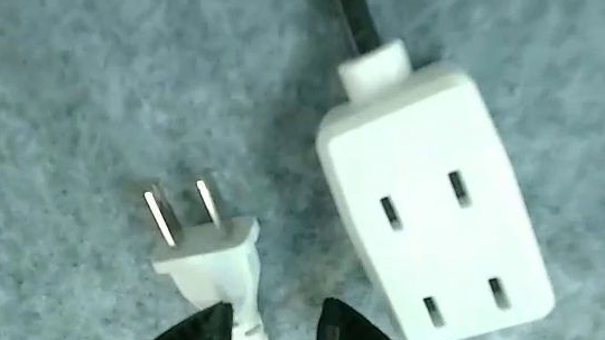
How wide must the gripper open to fit around the white outlet block at (434, 201)? Reply in plain English.
Answer:
It's about 30 mm across.
Guess the length of the white outlet block at (434, 201). Reply in plain English.
Answer:
58 mm, roughly.
Which one is less deep in the scene, the white outlet block at (434, 201) or the white two-prong plug at (210, 264)? Reply in plain English.
Answer:
The white outlet block is the nearer one.
